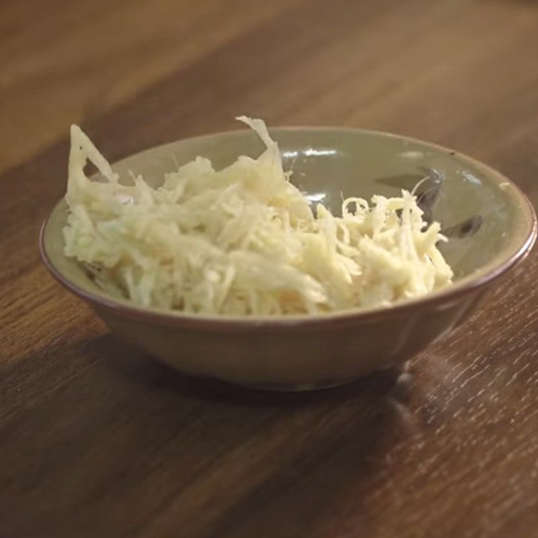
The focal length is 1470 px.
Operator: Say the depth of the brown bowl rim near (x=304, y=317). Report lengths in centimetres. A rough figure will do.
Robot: roughly 33 cm
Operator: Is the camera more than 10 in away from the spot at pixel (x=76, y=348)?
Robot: yes
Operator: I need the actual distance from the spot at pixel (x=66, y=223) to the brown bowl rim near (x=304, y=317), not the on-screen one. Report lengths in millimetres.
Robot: roughly 83 mm
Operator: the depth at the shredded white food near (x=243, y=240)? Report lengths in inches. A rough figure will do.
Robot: roughly 14 in
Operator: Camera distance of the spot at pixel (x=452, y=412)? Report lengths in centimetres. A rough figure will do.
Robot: roughly 36 cm
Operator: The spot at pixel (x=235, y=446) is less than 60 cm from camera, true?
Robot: yes
